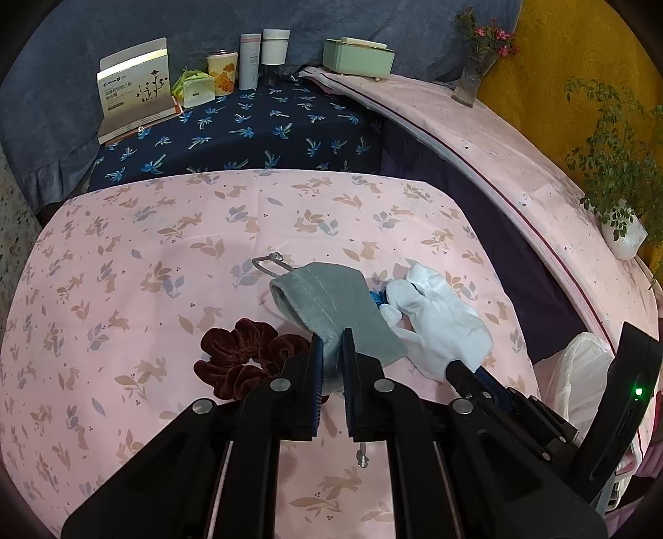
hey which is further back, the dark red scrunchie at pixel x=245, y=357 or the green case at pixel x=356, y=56 The green case
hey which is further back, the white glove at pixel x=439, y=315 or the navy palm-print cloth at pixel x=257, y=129 The navy palm-print cloth
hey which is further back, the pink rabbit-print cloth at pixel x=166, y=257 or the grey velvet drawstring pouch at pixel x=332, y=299 The pink rabbit-print cloth
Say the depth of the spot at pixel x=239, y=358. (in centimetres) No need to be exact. Approx. 16 centimetres
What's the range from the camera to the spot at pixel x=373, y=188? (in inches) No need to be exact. Approx. 13 inches
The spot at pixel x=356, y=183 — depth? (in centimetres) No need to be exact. Approx. 32 centimetres
